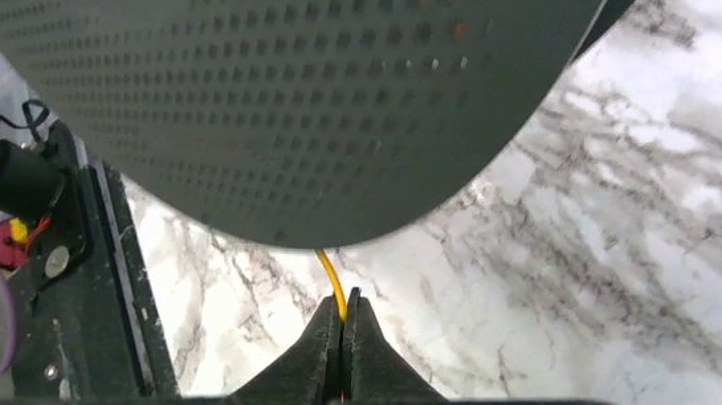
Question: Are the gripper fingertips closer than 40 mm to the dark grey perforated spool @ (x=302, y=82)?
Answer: No.

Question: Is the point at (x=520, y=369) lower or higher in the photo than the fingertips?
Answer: Lower.

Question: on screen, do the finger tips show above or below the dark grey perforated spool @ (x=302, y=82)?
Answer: Below.

